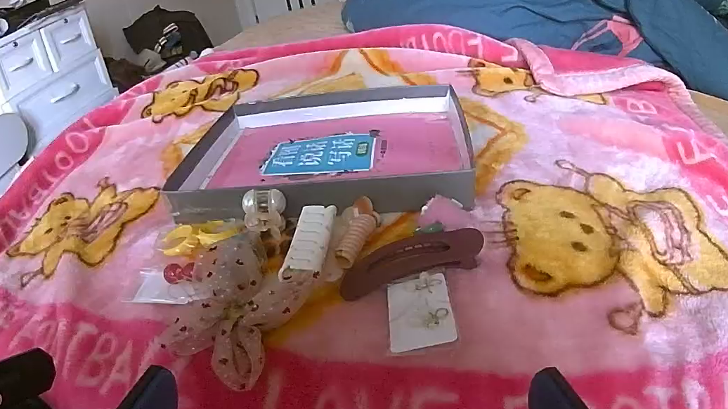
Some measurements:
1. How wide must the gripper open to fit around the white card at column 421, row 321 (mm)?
40
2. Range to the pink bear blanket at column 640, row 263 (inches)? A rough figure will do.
11
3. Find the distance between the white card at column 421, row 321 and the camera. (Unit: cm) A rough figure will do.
26
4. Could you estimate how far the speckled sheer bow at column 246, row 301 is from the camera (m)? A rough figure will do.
0.28
